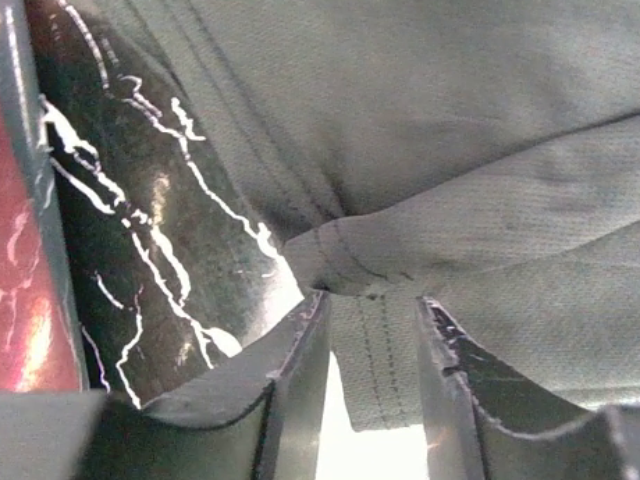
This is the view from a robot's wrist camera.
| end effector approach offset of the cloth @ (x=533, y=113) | 3.1 cm. |
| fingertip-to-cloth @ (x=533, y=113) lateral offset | 4.1 cm right. |
